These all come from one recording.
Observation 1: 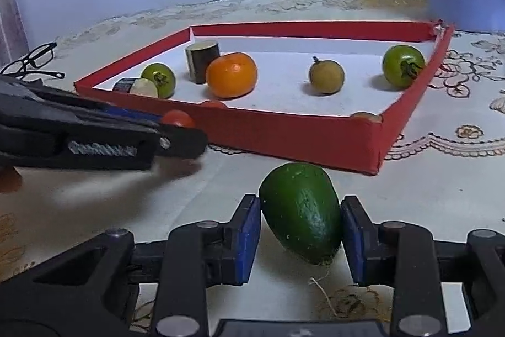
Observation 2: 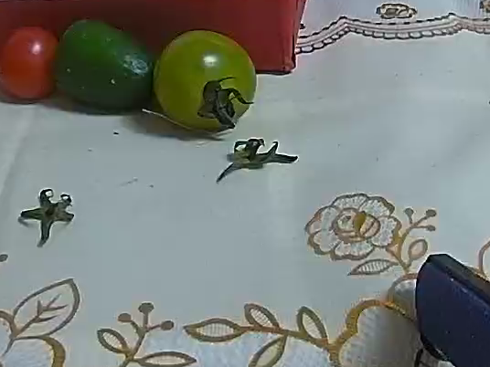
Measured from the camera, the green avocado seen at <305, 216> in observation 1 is 12.9 cm away.
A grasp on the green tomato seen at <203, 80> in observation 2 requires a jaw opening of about 3.4 cm.
